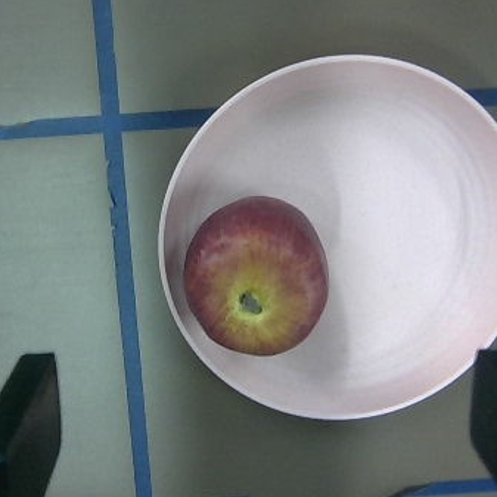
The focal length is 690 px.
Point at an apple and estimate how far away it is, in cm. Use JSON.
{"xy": [255, 282], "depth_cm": 31.7}
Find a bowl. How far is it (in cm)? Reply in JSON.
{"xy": [403, 174], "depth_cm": 37.9}
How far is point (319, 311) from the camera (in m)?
0.32
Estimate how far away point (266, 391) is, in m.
0.39
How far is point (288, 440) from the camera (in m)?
0.42
